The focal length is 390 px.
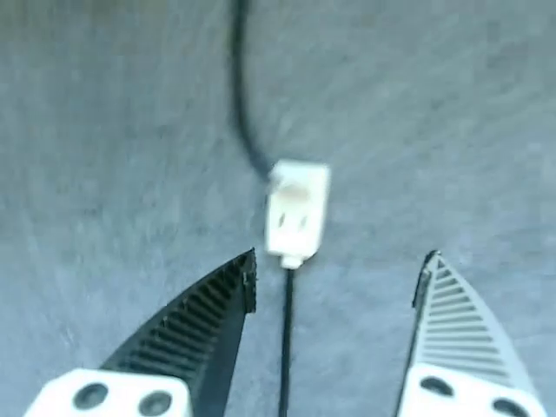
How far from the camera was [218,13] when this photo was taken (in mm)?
230

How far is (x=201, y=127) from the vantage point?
0.242 meters

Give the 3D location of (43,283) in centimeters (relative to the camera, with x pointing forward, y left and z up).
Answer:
(28.7, 17.0, -5.4)

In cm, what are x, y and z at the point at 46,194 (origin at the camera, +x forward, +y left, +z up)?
(27.8, 16.3, 1.1)

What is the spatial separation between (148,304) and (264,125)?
0.470 feet

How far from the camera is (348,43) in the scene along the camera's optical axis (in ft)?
0.698

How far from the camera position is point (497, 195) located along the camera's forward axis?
201mm

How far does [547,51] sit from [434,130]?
0.062 metres

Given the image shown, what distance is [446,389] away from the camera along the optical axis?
75mm

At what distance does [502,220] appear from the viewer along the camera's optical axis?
0.202m

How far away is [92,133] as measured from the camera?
0.864ft

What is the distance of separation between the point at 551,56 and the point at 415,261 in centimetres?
12.0

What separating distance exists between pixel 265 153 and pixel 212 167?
0.116 feet

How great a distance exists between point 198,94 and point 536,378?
245mm

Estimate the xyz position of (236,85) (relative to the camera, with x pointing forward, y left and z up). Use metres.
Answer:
(0.232, 0.024, 0.073)

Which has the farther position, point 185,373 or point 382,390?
point 382,390

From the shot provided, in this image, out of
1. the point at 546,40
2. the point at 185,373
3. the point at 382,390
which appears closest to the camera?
the point at 185,373

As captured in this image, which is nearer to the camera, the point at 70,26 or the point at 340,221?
the point at 340,221

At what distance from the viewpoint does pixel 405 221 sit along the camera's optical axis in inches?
8.46

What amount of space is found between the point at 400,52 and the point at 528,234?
0.373 feet

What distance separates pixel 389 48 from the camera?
0.207 metres

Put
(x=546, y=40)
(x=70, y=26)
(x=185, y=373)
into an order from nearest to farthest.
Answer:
(x=185, y=373), (x=546, y=40), (x=70, y=26)

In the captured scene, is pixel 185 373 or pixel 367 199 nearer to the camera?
pixel 185 373
